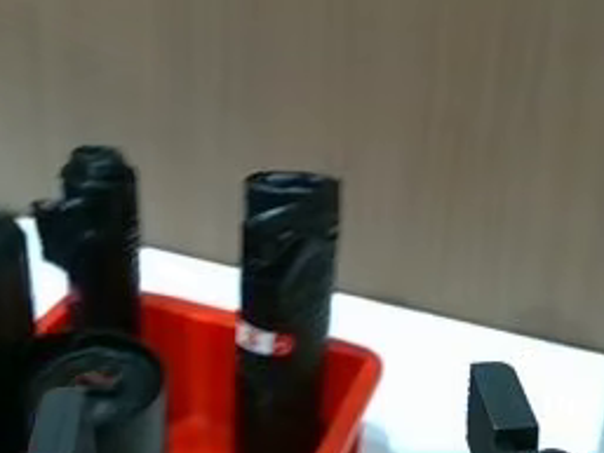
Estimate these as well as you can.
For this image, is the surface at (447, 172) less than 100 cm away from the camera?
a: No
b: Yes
b

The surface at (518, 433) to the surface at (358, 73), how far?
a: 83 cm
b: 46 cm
b

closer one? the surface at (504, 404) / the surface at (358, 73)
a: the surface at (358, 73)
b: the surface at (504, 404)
b

